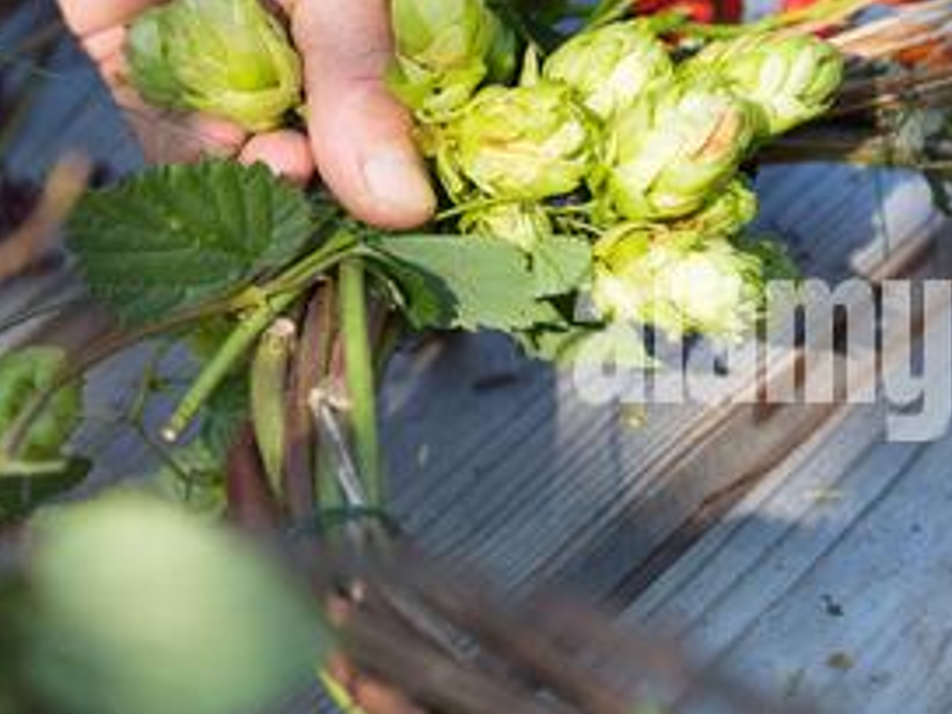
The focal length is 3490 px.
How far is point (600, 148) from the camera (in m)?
0.627
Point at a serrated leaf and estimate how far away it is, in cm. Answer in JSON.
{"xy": [187, 236], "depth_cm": 61.1}
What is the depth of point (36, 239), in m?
0.748
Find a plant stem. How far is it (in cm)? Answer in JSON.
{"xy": [362, 376], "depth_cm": 59.8}
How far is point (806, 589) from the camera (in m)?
0.647
